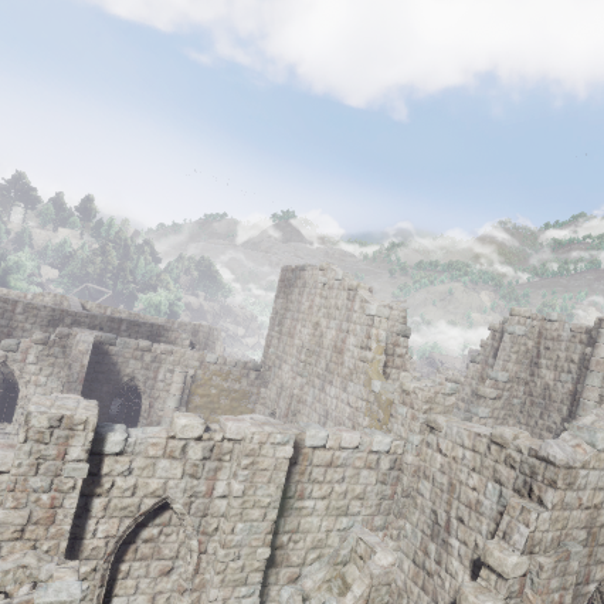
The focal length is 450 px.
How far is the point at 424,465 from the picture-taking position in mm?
13338

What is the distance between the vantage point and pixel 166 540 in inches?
451

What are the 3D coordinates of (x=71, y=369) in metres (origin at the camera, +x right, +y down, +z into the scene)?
(-9.82, 3.03, 20.92)

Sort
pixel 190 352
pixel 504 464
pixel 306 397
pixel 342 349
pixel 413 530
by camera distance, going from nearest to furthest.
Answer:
pixel 504 464 < pixel 413 530 < pixel 342 349 < pixel 306 397 < pixel 190 352

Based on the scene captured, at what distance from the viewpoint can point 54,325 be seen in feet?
86.7

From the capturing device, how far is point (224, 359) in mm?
26060

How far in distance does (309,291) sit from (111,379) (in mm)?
10890

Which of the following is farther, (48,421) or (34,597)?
(48,421)

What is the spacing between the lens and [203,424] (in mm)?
11341

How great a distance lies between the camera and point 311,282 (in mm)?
23373

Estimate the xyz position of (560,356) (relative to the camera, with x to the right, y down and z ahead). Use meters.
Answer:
(12.16, 2.62, 19.85)

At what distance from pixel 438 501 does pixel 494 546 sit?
317 cm

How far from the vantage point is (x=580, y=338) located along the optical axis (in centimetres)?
1917

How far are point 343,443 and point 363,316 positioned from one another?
22.7 ft

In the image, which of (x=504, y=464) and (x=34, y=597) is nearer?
(x=34, y=597)

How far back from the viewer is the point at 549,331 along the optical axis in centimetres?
2073

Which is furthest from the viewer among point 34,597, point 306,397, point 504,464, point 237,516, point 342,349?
point 306,397

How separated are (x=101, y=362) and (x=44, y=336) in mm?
2672

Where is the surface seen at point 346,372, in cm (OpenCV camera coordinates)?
(197, 304, 1892)

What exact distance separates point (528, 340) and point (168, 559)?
59.6 feet

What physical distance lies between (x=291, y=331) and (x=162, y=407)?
25.7 feet

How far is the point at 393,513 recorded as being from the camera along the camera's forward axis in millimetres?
13626

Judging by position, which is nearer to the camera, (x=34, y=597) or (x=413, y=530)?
(x=34, y=597)
